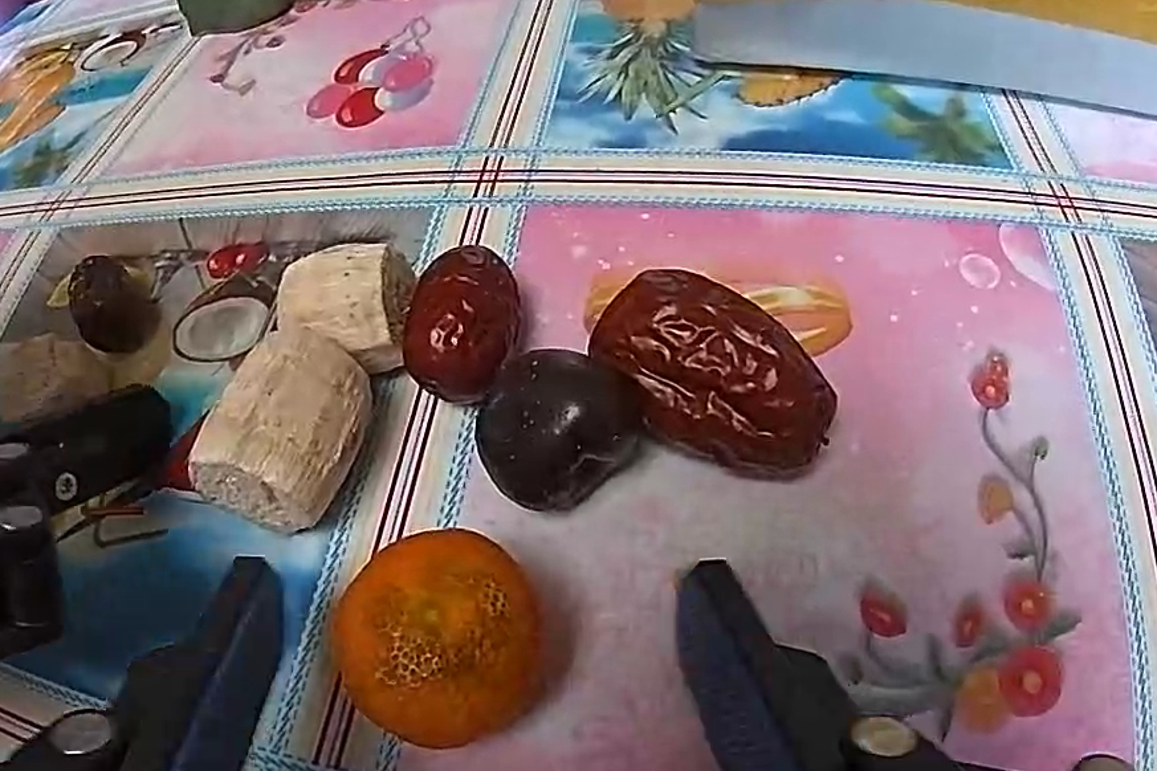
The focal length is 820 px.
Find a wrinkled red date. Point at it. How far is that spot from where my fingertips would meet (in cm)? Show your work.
Where the fingertips would meet: at (482, 585), depth ~ 12.9 cm
Wrinkled red date: at (734, 394), depth ~ 12.8 cm
Forward = object depth - fingertip depth = 12.8 - 12.9 = -0.1 cm
Right of the fingertips ~ 4.1 cm
Down from the fingertips ~ -3.1 cm
Distance = sqrt(forward**2 + right**2 + down**2) = sqrt((-0.1)**2 + 4.1**2 + (-3.1)**2) = 5.1 cm
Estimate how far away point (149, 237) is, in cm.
21.6
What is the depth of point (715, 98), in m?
0.207
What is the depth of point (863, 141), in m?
0.186
